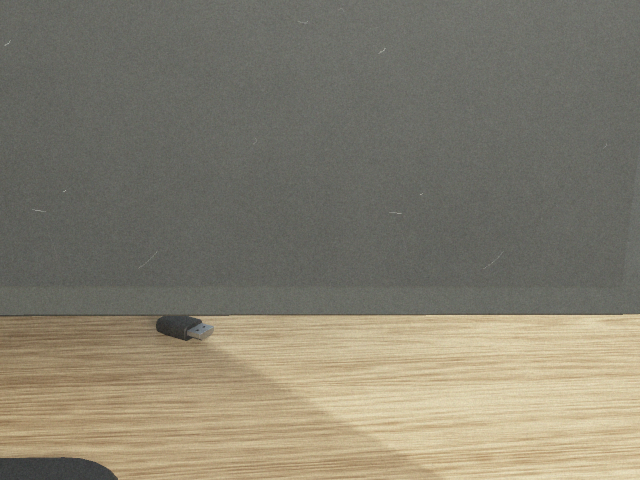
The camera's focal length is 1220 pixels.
the plug near [183, 327] rearward offset from the surface at [304, 108]:
28 cm.
depth reading for the surface at [375, 224]:
43 cm.
lens-to-surface at [406, 325] distance:
72 cm.
lens-to-surface at [507, 23] distance:
41 cm.
d(the surface at [111, 190], the surface at [502, 33]):
14 cm.
